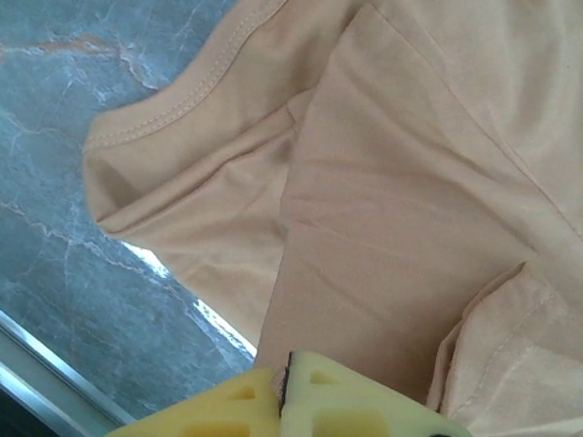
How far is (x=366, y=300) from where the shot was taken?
7.57 inches

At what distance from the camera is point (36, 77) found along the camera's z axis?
18.6 cm

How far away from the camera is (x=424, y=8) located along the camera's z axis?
0.176 m

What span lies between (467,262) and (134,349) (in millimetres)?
143

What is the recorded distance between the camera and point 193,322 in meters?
0.206

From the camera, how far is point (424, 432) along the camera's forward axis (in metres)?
0.066

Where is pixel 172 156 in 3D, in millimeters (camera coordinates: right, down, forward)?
(-47, -25, 189)

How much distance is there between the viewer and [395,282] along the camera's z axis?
19.2 centimetres

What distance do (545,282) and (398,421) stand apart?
0.150 m

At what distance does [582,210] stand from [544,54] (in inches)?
2.41

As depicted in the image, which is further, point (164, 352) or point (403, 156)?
point (164, 352)

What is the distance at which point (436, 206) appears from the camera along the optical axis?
0.187 m

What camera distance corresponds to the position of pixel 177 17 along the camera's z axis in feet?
0.596

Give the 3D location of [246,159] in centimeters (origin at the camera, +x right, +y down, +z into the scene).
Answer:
(-1.8, -2.3, 19.0)

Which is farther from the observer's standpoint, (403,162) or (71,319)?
(71,319)

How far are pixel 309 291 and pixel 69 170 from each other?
0.108 m

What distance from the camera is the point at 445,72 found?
0.587 ft

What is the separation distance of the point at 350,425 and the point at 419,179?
0.127 metres

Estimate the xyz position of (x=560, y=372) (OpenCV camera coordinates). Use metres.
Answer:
(0.104, 0.060, 0.192)

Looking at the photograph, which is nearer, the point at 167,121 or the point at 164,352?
the point at 167,121

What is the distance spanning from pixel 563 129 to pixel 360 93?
7.9 centimetres
